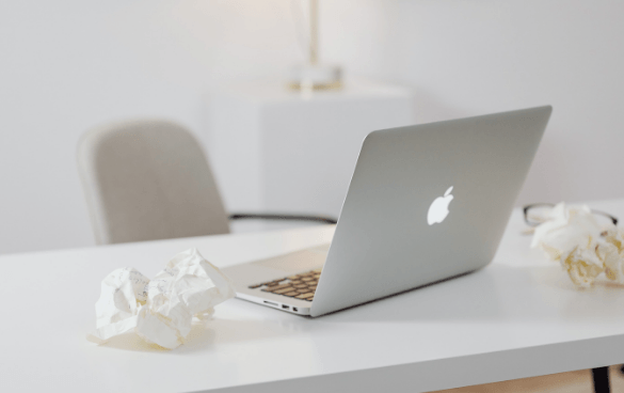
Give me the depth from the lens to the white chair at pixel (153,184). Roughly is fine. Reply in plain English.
Somewhere near 1.9 m.
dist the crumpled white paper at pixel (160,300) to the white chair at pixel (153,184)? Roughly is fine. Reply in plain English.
Close to 0.8 m.
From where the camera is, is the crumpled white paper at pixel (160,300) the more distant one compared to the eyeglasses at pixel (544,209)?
No.
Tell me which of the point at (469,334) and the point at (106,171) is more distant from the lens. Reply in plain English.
My answer is the point at (106,171).
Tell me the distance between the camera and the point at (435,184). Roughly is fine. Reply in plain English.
1.3 m from the camera.
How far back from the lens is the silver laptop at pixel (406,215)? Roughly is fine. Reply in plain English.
Estimated at 1.3 m.
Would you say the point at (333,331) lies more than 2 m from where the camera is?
No.
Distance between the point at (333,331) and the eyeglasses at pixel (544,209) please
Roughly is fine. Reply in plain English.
Just about 0.7 m.
